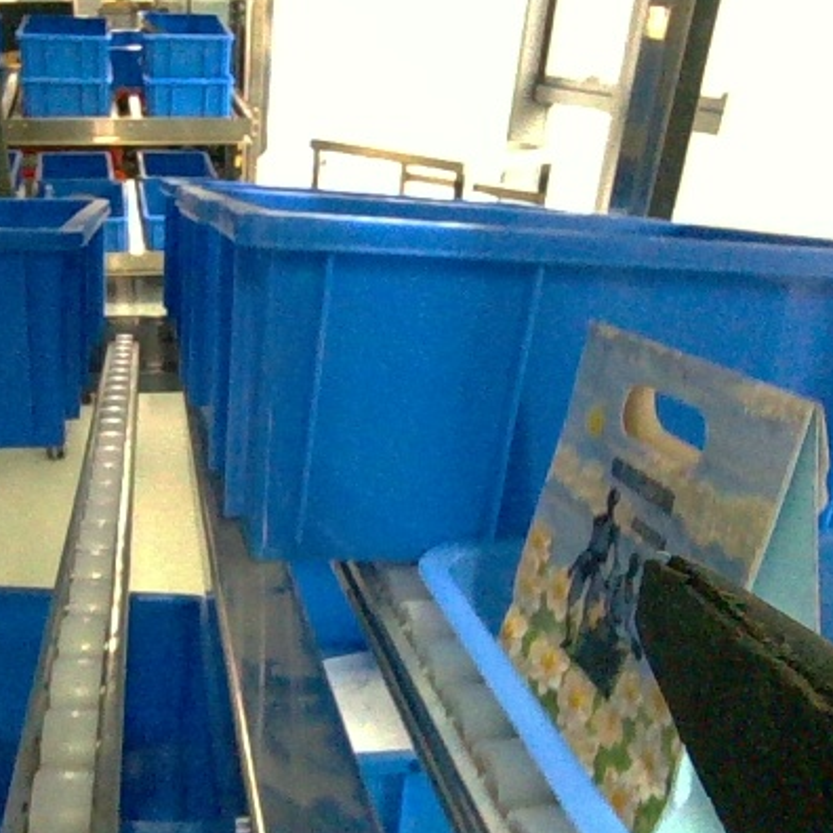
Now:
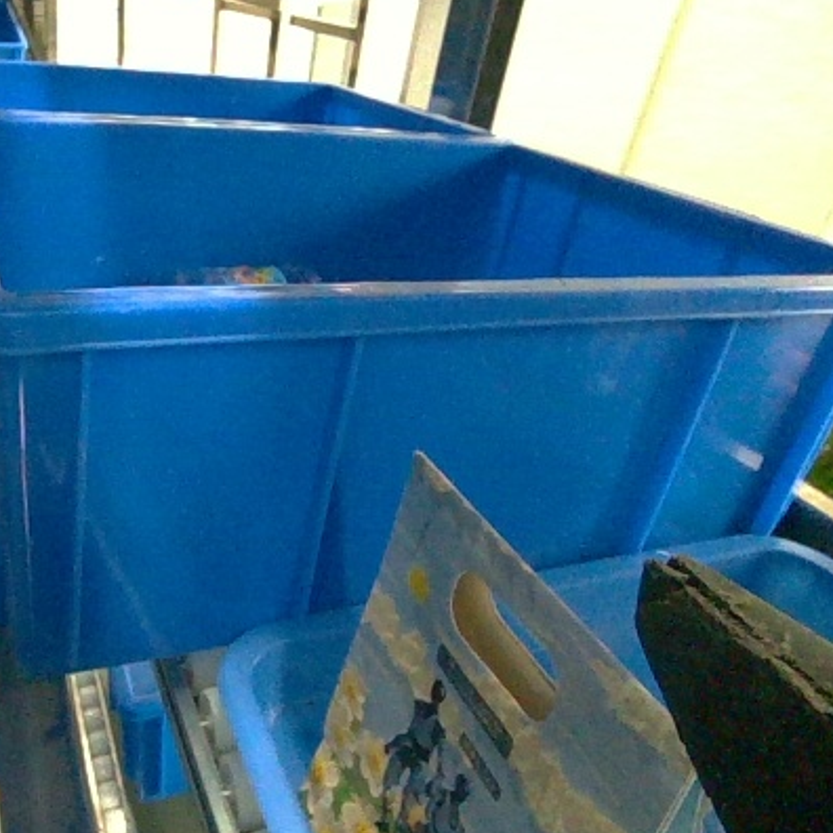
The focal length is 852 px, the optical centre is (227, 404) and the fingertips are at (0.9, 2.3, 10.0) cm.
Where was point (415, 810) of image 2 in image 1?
[595, 610]
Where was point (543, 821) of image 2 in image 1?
[701, 538]
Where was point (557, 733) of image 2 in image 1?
[708, 462]
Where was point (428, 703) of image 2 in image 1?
[604, 514]
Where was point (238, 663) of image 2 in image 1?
[438, 558]
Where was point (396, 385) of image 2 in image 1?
[572, 310]
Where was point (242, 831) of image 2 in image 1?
[439, 689]
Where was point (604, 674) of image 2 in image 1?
[740, 392]
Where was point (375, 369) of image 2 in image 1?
[554, 294]
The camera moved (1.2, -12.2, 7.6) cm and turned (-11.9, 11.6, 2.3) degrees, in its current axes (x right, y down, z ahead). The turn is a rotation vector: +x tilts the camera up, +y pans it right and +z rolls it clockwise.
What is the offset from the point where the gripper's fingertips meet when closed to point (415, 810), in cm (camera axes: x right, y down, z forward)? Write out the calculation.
Same point in image 1: (595, 610)
Lens distortion: small
With the camera's turn undone = (595, 610) rotated by (11.9, -11.6, -2.3) degrees = (401, 411)
Shift in y = 411 − 810 = -399 px
Pixels from centre = 411 − 404 = 7 px
Depth = (focal length × move down − pixels from centre × move ahead) / shift = (852 × (-12.2) − 7 × 7.6) / (-399) = (-10394.4 − 53.2) / (-399) = -10447.6 / (-399) = 26.2 cm
Right of the camera ≈ 5.9 cm
Down from the camera ≈ 12.7 cm
From the fingertips = (right, down, depth) − fingertips = (5.9, 12.7, 26.2) − (0.9, 2.3, 10.0) = (5.0, 10.4, 16.2) cm
Between the fingers? no
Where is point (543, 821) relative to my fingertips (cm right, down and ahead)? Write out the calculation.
Same point in image 1: (701, 538)
Lens distortion: small
With the camera's turn undone = (701, 538) rotated by (11.9, -11.6, -2.3) degrees = (493, 342)
Shift in y = 342 − 821 = -479 px
Pixels from centre = 342 − 404 = -62 px
Depth = (focal length × move down − pixels from centre × move ahead) / shift = (852 × (-12.2) − (-62) × 7.6) / (-479) = (-10394.4 − (-471.2)) / (-479) = -9923.2 / (-479) = 20.7 cm
Right of the camera ≈ 7.8 cm
Down from the camera ≈ 10.3 cm
From the fingertips = (right, down, depth) − fingertips = (7.8, 10.3, 20.7) − (0.9, 2.3, 10.0) = (6.9, 8.0, 10.7) cm
Between the fingers? no
